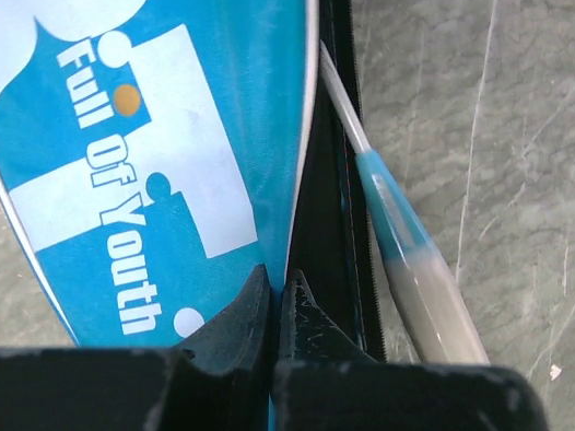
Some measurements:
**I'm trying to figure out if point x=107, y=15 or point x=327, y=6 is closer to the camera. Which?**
Point x=107, y=15 is the nearer one.

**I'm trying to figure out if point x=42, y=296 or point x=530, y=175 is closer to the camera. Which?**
Point x=42, y=296 is the nearer one.

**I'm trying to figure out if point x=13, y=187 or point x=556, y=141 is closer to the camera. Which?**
Point x=13, y=187 is the nearer one.

